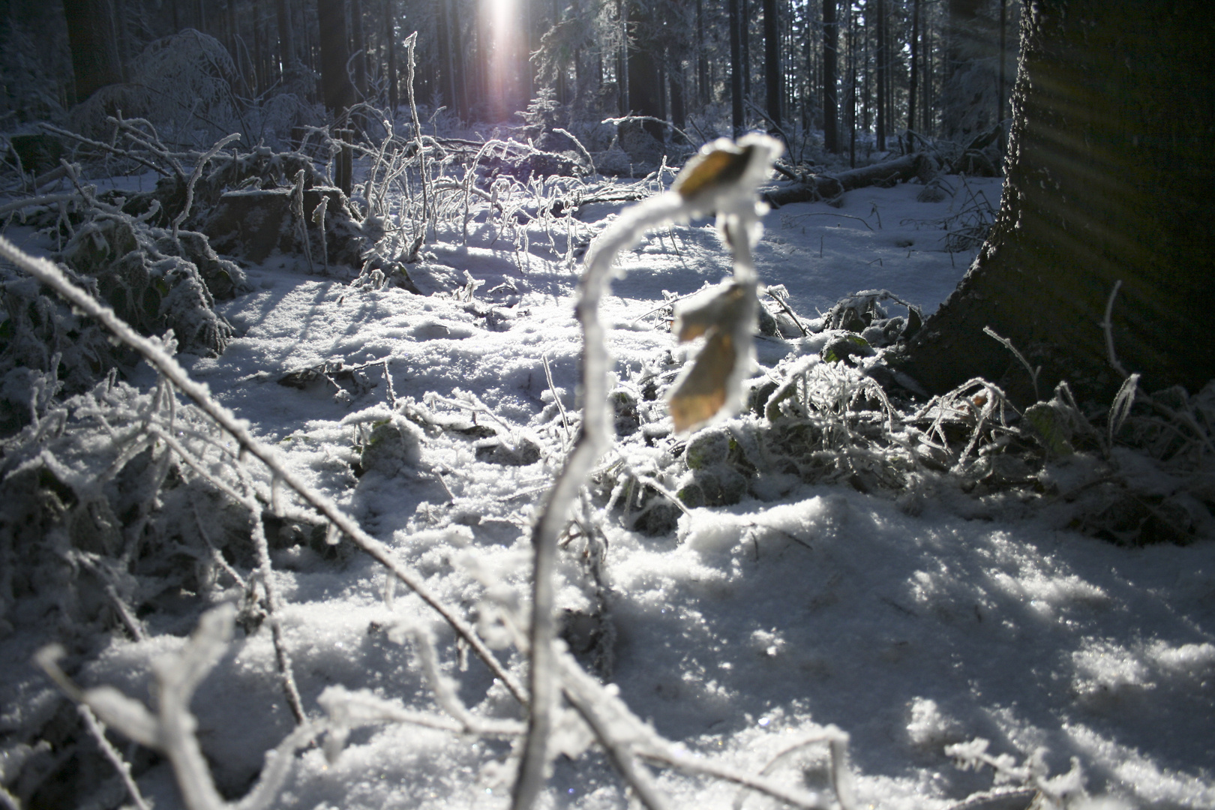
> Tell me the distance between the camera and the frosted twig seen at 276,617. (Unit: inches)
33.4in
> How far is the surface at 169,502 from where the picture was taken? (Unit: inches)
38.3in
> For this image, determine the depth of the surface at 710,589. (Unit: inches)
38.5in
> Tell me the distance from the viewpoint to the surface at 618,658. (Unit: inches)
36.9in
